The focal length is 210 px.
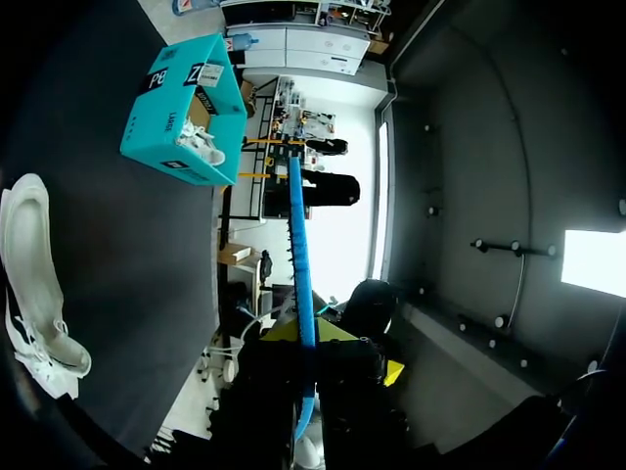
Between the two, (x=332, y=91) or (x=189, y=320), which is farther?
(x=332, y=91)

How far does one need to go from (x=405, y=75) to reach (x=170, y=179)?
3.78 metres

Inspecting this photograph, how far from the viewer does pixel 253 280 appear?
2.58m

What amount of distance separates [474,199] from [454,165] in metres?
0.67

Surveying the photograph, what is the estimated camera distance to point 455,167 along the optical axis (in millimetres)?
2362

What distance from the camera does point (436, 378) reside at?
2.19 metres

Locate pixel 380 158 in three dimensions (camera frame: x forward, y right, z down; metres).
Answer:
(3.176, 1.186, -1.393)

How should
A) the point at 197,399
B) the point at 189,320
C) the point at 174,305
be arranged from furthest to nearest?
the point at 197,399
the point at 189,320
the point at 174,305

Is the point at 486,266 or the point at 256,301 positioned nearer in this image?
the point at 486,266

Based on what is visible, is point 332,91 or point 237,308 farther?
point 332,91

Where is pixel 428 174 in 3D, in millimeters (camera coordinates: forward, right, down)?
(2975, 1999, -1110)

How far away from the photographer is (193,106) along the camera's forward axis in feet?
1.53

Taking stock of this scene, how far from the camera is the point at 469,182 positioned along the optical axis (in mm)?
2085

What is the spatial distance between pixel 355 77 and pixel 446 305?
3793mm

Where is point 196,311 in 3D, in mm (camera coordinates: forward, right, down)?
(677, -445, 277)

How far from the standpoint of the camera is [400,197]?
3.05 m

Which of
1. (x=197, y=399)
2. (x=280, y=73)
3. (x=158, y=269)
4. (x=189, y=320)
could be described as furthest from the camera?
(x=280, y=73)

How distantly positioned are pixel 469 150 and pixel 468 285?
181.2 centimetres

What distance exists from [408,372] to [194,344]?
381.1 cm

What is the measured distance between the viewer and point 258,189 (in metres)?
3.15

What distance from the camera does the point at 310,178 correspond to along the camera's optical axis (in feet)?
6.73

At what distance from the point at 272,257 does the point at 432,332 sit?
2.62 metres

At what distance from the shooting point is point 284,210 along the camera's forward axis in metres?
2.70
